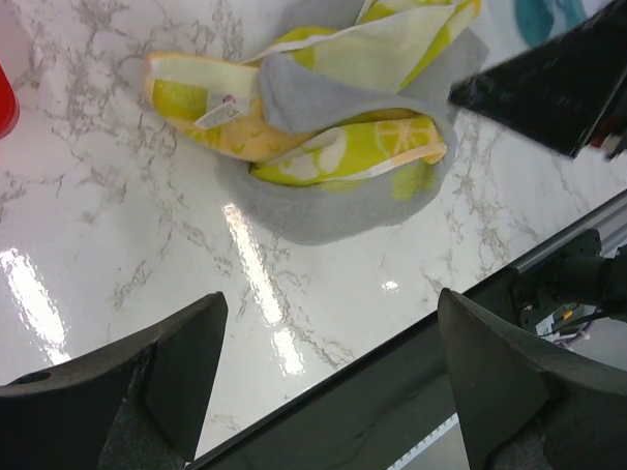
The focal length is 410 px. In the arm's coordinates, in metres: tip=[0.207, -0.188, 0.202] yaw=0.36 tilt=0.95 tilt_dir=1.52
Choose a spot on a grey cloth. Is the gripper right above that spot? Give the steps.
Grey cloth: pixel (303, 100)
Where the gripper would land: (210, 266)
Error right in the picture ~ 0.053 m
Error up in the picture ~ 0.120 m
Picture right, in the arm's axes = (cos(yaw), sin(yaw)) = (cos(0.36), sin(0.36)) = (0.936, 0.352)
Picture up, in the arm's axes = (-sin(yaw), cos(yaw)) = (-0.352, 0.936)
Move = error right * picture right + error up * picture up = 0.053 * (0.936, 0.352) + 0.120 * (-0.352, 0.936) = (0.007, 0.131) m
Target = tip + move = (0.207, -0.188) + (0.007, 0.131) = (0.214, -0.057) m
Distance to move = sqrt(0.007**2 + 0.131**2) = 0.131 m
Lined up (within 0.02 m)? 0.131 >= 0.02, so no
